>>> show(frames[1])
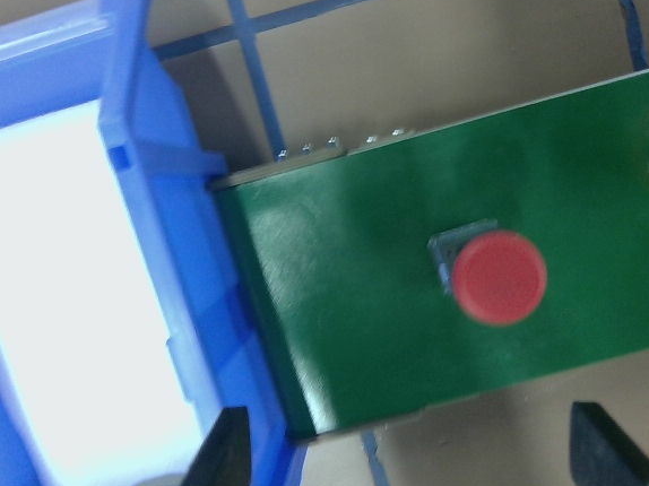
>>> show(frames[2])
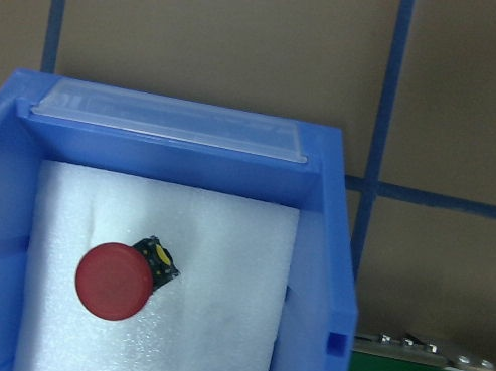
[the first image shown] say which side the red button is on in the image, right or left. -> right
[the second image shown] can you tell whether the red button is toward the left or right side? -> left
